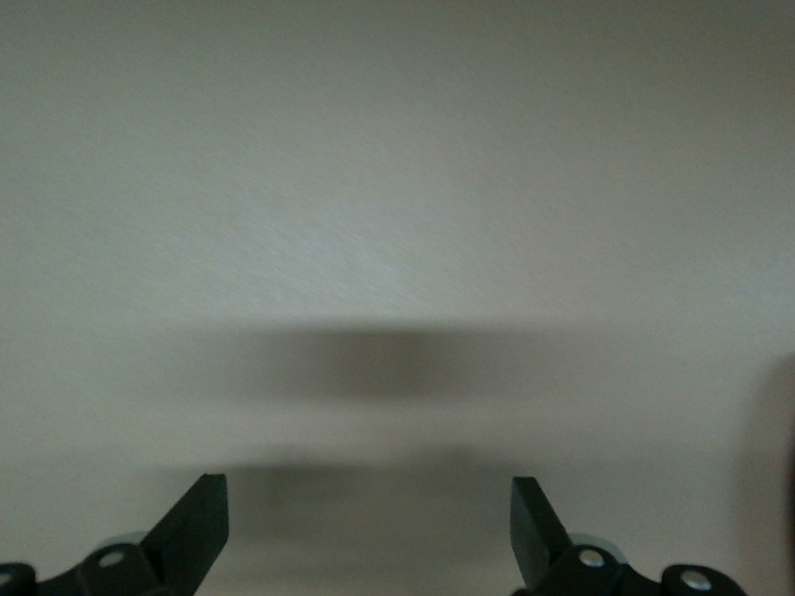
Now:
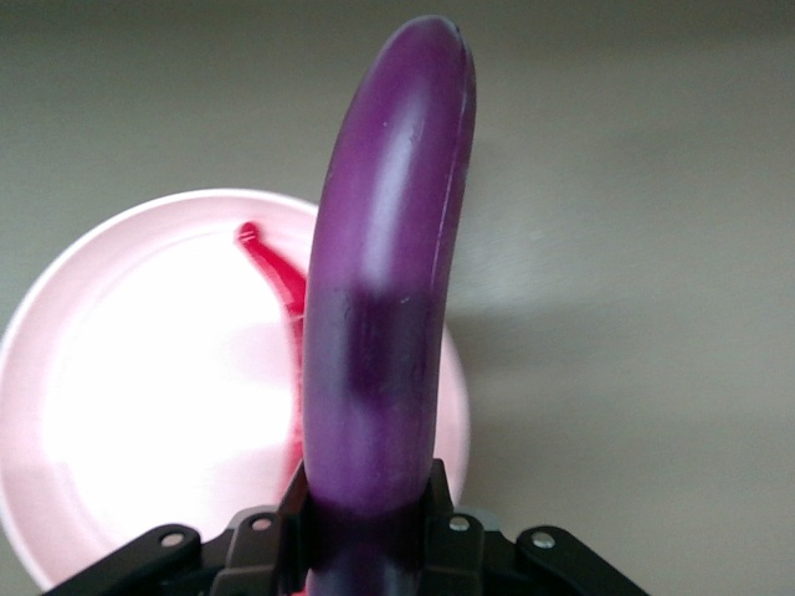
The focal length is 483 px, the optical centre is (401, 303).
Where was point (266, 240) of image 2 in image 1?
out of view
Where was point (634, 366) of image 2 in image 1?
[79, 258]
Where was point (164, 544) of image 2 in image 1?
on the gripper
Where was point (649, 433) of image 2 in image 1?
[88, 334]
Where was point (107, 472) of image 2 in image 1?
out of view
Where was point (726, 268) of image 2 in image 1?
[197, 161]
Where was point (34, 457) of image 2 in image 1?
out of view
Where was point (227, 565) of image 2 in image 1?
on the gripper
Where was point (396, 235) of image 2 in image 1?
out of view
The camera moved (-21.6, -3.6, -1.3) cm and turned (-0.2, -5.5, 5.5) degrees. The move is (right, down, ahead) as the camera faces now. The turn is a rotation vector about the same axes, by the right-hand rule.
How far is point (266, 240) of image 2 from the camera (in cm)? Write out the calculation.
Match in image 1: out of view, so can't triangulate
Depth by eye ≈ 20.8 cm
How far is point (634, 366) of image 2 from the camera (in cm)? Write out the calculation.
Match in image 1: (79, 258)
Lens distortion: small
Without the rotation = (79, 258) rotated by (0.2, 5.5, -5.5) degrees = (139, 286)
Shift in x = 139 - 634 = -495 px
Pixels from centre = 139 - 401 = -262 px
Depth = (focal length * move right - pixels from centre * move ahead) / shift = (483 * (-21.6) - (-262) * (-1.3)) / (-495) = (-10432.8 - 340.6) / (-495) = -10773.4 / (-495) = 21.8 cm
